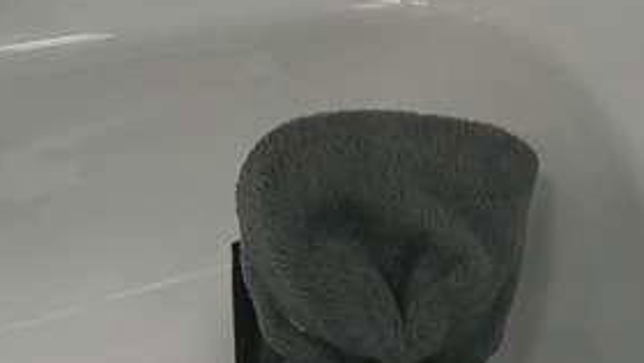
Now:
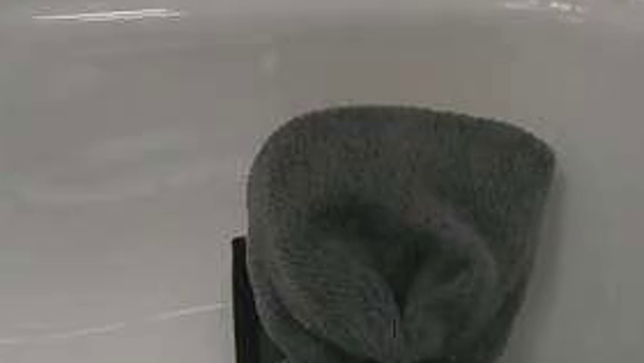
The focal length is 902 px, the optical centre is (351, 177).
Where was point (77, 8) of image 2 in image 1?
[5, 39]
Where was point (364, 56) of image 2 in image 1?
[260, 60]
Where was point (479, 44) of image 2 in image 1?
[356, 43]
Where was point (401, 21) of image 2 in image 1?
[289, 28]
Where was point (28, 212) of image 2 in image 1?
out of view
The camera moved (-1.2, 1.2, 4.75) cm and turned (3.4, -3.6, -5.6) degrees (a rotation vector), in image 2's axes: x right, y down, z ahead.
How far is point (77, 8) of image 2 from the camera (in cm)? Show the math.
Match in image 1: (5, 39)
Lens distortion: small
With the camera's turn undone = (5, 39) rotated by (-3.4, 3.6, 5.6) degrees = (83, 66)
Disparity in y = 66 - 8 = 58 px
Pixels from centre = 66 - 177 = -111 px
Depth = (focal length · move down - pixels from centre · move ahead) / disparity = (902 · 1.2 - (-111) · 4.75) / 58 = (1082.4 - (-527.25)) / 58 = 1609.65 / 58 = 27.8 cm
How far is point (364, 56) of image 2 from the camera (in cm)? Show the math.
Match in image 1: (260, 60)
Lens distortion: small
With the camera's turn undone = (260, 60) rotated by (-3.4, 3.6, 5.6) degrees = (326, 109)
Disparity in y = 109 - 56 = 53 px
Pixels from centre = 109 - 177 = -68 px
Depth = (focal length · move down - pixels from centre · move ahead) / disparity = (902 · 1.2 - (-68) · 4.75) / 53 = (1082.4 - (-323)) / 53 = 1405.4 / 53 = 26.5 cm
